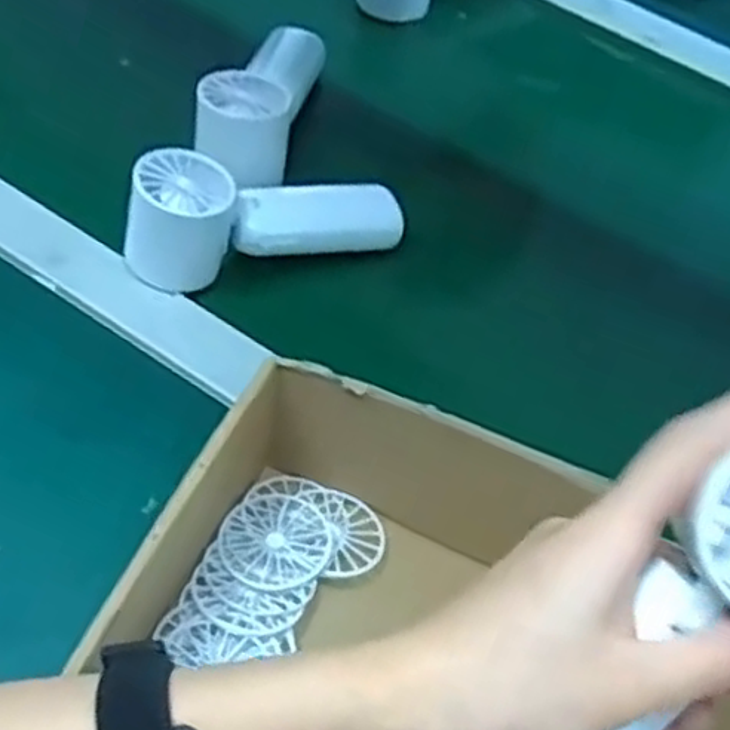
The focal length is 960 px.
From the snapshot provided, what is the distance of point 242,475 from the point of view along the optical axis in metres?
0.430

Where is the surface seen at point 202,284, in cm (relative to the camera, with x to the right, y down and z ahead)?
(-9.3, -4.3, 54.8)

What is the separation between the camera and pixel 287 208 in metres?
0.556

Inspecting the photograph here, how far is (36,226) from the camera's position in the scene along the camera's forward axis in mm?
557

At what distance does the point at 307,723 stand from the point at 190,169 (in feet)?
1.151

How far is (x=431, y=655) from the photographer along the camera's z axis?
27.4 centimetres

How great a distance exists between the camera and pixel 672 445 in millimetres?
285

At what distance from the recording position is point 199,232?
1.745ft

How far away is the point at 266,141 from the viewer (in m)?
0.580

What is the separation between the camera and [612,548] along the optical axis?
0.913ft

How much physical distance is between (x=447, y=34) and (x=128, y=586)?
62.8 cm

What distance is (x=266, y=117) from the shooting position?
1.864ft

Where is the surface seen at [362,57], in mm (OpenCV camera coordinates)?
(-6, -230, 788)

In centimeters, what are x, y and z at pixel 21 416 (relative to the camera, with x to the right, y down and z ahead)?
(-18.7, 2.9, 50.8)
